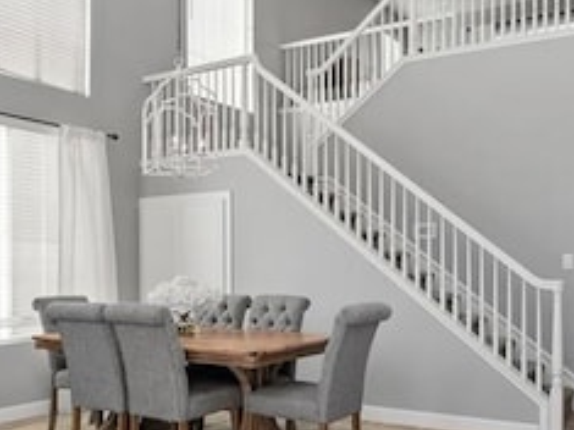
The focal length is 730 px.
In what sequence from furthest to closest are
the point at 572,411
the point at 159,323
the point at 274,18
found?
1. the point at 274,18
2. the point at 572,411
3. the point at 159,323

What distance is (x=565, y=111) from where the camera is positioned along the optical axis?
6251mm

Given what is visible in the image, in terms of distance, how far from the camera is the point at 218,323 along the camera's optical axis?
5372 millimetres

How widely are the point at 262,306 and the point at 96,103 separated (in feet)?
9.01

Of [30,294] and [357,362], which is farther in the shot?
[30,294]

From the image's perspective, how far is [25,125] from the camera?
606 cm

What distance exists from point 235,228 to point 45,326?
6.15 ft

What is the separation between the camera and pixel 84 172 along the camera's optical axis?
6414 millimetres

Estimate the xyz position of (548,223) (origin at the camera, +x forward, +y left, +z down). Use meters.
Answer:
(6.27, -2.27, 0.09)

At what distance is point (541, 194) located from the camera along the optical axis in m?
6.34

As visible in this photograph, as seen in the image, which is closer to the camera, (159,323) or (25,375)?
(159,323)

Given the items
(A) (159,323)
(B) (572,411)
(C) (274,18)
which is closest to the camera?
(A) (159,323)

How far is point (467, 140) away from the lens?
679 cm

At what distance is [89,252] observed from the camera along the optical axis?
6.41 meters

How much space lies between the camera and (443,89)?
6.95m

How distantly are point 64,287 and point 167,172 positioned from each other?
1394mm

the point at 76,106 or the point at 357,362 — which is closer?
the point at 357,362

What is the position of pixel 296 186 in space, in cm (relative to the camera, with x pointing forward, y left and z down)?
(614, -9, -22)

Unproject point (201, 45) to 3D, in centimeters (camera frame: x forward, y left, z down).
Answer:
(814, 93, -183)

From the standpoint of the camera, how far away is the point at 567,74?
625cm

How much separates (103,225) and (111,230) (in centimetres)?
9

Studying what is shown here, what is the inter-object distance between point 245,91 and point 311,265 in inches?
68.8

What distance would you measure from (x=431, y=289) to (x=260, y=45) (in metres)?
4.32
